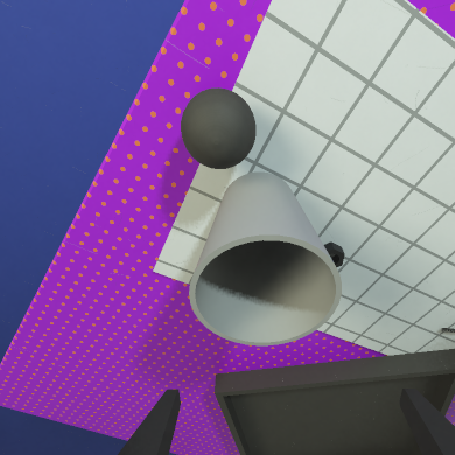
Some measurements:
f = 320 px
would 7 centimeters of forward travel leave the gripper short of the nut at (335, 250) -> Yep
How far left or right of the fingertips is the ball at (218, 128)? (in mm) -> 31 millimeters to the left
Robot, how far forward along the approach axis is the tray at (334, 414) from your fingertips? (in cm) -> ~23.3 centimeters
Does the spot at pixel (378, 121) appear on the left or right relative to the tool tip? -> Right
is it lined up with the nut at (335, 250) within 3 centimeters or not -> Nope
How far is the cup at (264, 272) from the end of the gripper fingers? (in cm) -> ~12.3 centimeters
